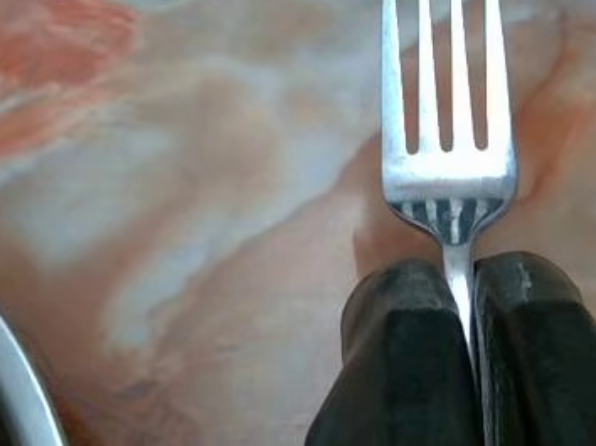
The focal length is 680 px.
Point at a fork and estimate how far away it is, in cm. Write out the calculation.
Location: (455, 191)
Opposite edges: (383, 159), (516, 159)
Span in pixels = 516 − 383 = 133 px
Real span ≈ 2.6 cm
Depth = focal length × real span ÷ span in pixels = 680 × 2.6 ÷ 133 = 13.3 cm
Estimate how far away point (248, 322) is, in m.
0.13
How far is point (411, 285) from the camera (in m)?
0.09
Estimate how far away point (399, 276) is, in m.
0.10
